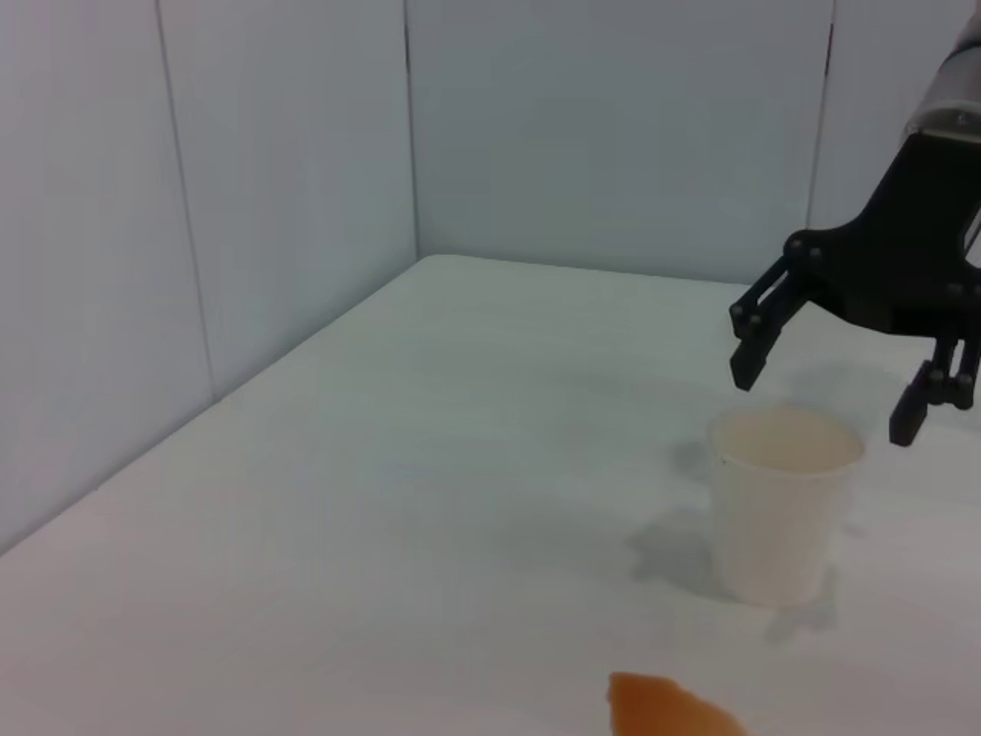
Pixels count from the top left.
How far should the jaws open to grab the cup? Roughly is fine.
roughly 6cm
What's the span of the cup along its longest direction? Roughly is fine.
roughly 10cm
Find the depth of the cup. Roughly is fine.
roughly 42cm
